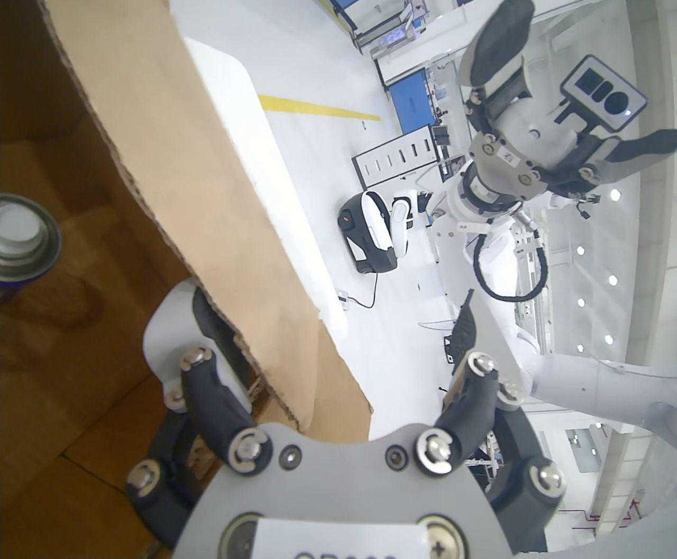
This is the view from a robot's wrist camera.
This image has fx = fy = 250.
Which is the more faraway one, pixel <470, 258> or pixel <332, 487>? -> pixel <470, 258>
Say how far pixel <332, 487> is from pixel <486, 366>. Measure in mm. -> 61 mm
Nearer to camera: pixel <244, 152>, or pixel <188, 282>? -> pixel <188, 282>
Give the range difference of pixel <562, 146> relative to pixel <486, 366>. Measure in mm. -> 88 mm
Between pixel <188, 282> and pixel <244, 152>, what's the distance? Measure in mm. -> 398 mm
So how far is pixel <470, 258> from pixel <562, 146>? Measure in mm. -> 154 mm
Give me the depth of pixel <413, 119>. Measure in mm. -> 5067 mm
